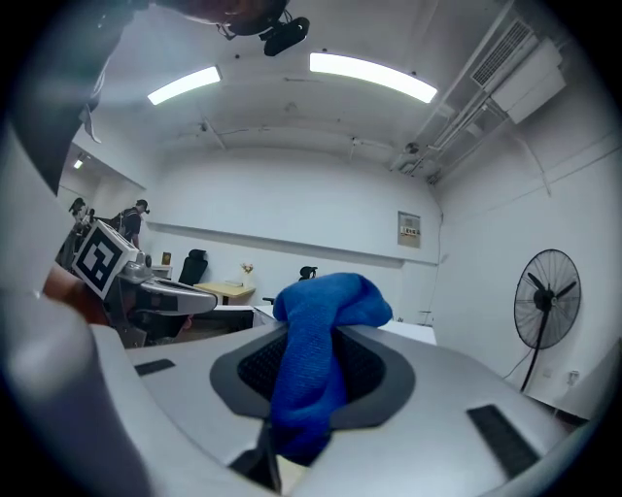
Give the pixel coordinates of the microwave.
no microwave visible
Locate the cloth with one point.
321,354
